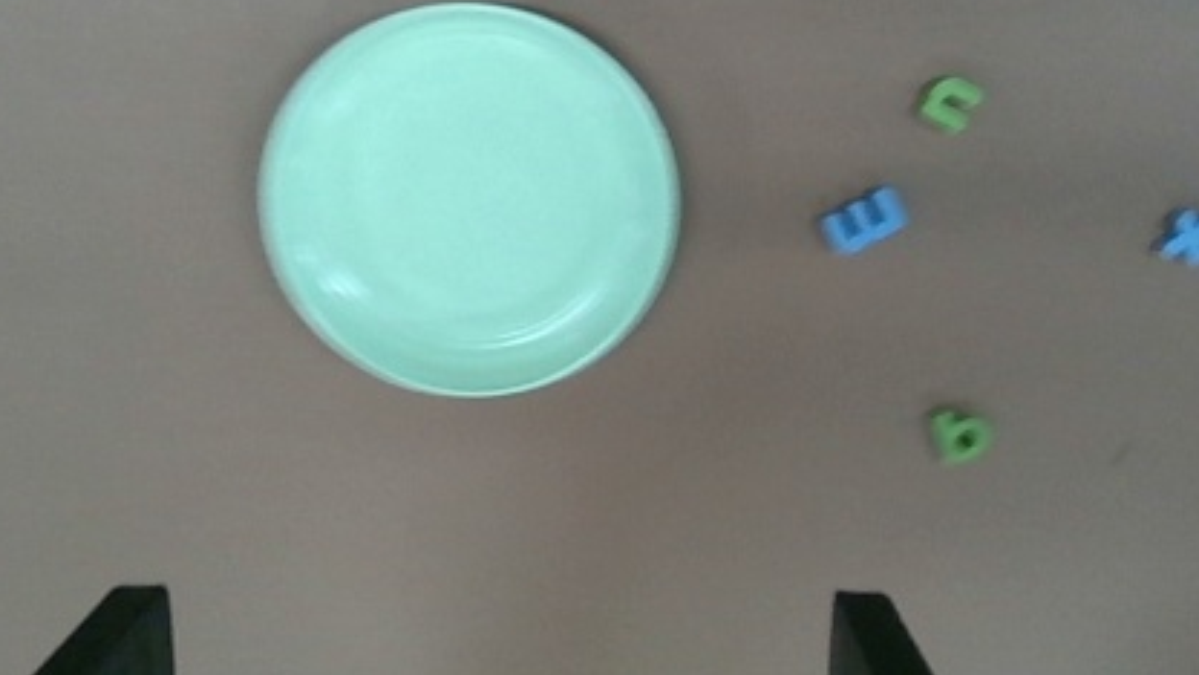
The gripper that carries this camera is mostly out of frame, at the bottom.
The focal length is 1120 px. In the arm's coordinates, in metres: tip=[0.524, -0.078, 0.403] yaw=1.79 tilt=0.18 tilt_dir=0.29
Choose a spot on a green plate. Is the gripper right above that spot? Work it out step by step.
Green plate: at (468, 174)
Where the gripper would land: (538, 142)
Offset right in the image: about -0.036 m
Offset up in the image: about -0.015 m
Image right, in the arm's axes = (cos(yaw), sin(yaw)) = (cos(1.79), sin(1.79)) = (-0.217, 0.976)
Image up, in the arm's axes = (-sin(yaw), cos(yaw)) = (-0.976, -0.217)
Move = offset right * image right + offset up * image up = -0.036 * (-0.217, 0.976) + (-0.015) * (-0.976, -0.217) = (0.022, -0.032) m
Goal = tip + move = (0.524, -0.078) + (0.022, -0.032) = (0.546, -0.110) m
Length of the move = sqrt(0.022^2 + (-0.032)^2) = 0.039 m
Lined up (within 0.02 m)? 0.039 >= 0.02, so no
